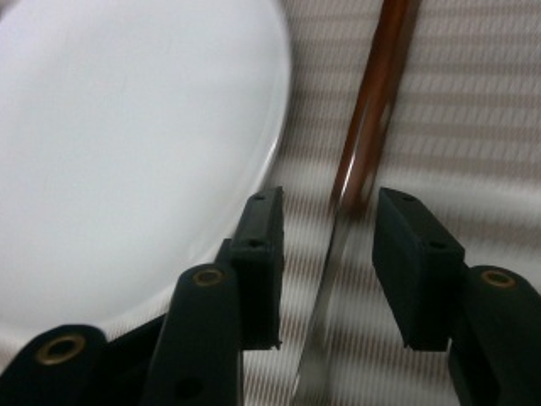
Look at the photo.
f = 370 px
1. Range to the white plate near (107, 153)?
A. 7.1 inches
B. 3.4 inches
A.
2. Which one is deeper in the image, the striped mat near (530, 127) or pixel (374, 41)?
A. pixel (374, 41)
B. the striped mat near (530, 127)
A.
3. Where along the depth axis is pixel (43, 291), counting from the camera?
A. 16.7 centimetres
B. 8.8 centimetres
A.
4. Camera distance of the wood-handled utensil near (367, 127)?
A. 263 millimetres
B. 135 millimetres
B.
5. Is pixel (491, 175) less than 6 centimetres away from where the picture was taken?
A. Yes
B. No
B.
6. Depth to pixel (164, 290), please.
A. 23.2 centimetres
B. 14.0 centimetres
B.
